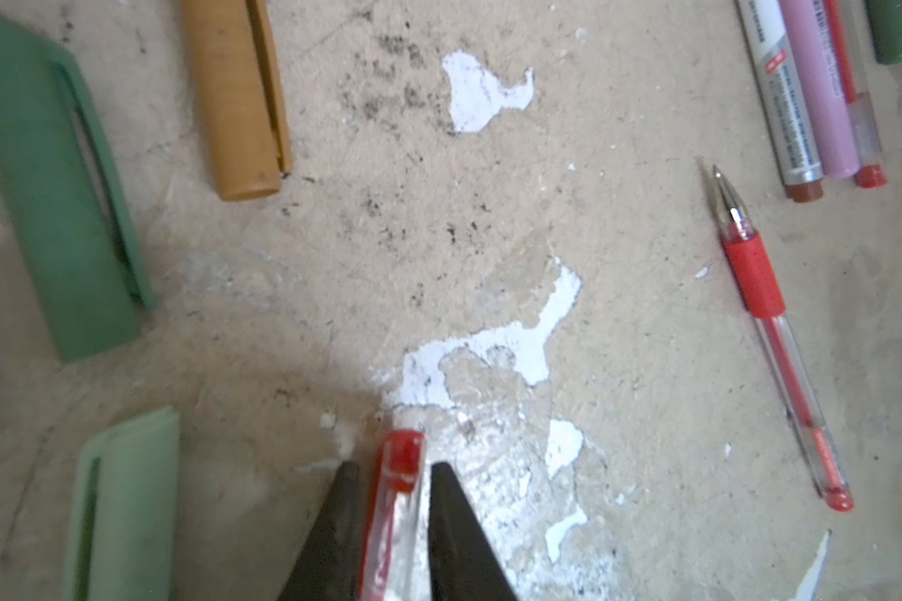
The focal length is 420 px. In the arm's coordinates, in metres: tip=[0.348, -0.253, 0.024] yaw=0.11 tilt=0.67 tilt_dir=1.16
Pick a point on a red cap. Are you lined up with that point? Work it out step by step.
Red cap: at (385, 536)
Where the gripper would land if lowered straight down: (391, 485)
Error right in the image ≈ 0.000 m
Error up in the image ≈ -0.012 m
Image right, in the arm's axes = (cos(yaw), sin(yaw)) = (cos(0.11), sin(0.11)) = (0.994, 0.110)
Image up, in the arm's axes = (-sin(yaw), cos(yaw)) = (-0.110, 0.994)
Move = error right * image right + error up * image up = 0.000 * (0.994, 0.110) + (-0.012) * (-0.110, 0.994) = (0.001, -0.012) m
New position = tip + move = (0.348, -0.253) + (0.001, -0.012) = (0.349, -0.265) m
Distance to move = sqrt(0.001^2 + (-0.012)^2) = 0.012 m
Lined up (within 0.02 m)? 0.012 < 0.02, so yes
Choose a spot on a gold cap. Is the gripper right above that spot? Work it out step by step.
Gold cap: at (225, 48)
Where the gripper would land if lowered straight down: (391, 485)
Error right in the image ≈ -0.039 m
Error up in the image ≈ 0.087 m
Image right, in the arm's axes = (cos(yaw), sin(yaw)) = (cos(0.11), sin(0.11)) = (0.994, 0.110)
Image up, in the arm's axes = (-sin(yaw), cos(yaw)) = (-0.110, 0.994)
Move = error right * image right + error up * image up = -0.039 * (0.994, 0.110) + 0.087 * (-0.110, 0.994) = (-0.048, 0.082) m
New position = tip + move = (0.348, -0.253) + (-0.048, 0.082) = (0.300, -0.171) m
Distance to move = sqrt((-0.048)^2 + 0.082^2) = 0.095 m
Lined up (within 0.02 m)? 0.095 >= 0.02, so no
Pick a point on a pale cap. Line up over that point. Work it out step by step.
Pale cap: at (121, 517)
Where the gripper would land if lowered straight down: (391, 485)
Error right in the image ≈ -0.053 m
Error up in the image ≈ 0.005 m, ignoring height (the point only appears below the landing spot because of the viewpoint)
Image right, in the arm's axes = (cos(yaw), sin(yaw)) = (cos(0.11), sin(0.11)) = (0.994, 0.110)
Image up, in the arm's axes = (-sin(yaw), cos(yaw)) = (-0.110, 0.994)
Move = error right * image right + error up * image up = -0.053 * (0.994, 0.110) + 0.005 * (-0.110, 0.994) = (-0.053, -0.001) m
New position = tip + move = (0.348, -0.253) + (-0.053, -0.001) = (0.295, -0.254) m
Distance to move = sqrt((-0.053)^2 + (-0.001)^2) = 0.053 m
Already lined up (within 0.02 m)? 0.053 >= 0.02, so no
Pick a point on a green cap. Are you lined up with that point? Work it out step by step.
Green cap: at (52, 184)
Where the gripper would land if lowered straight down: (391, 485)
Error right in the image ≈ -0.065 m
Error up in the image ≈ 0.058 m
Image right, in the arm's axes = (cos(yaw), sin(yaw)) = (cos(0.11), sin(0.11)) = (0.994, 0.110)
Image up, in the arm's axes = (-sin(yaw), cos(yaw)) = (-0.110, 0.994)
Move = error right * image right + error up * image up = -0.065 * (0.994, 0.110) + 0.058 * (-0.110, 0.994) = (-0.071, 0.051) m
New position = tip + move = (0.348, -0.253) + (-0.071, 0.051) = (0.277, -0.202) m
Distance to move = sqrt((-0.071)^2 + 0.051^2) = 0.087 m
Lined up (within 0.02 m)? 0.087 >= 0.02, so no
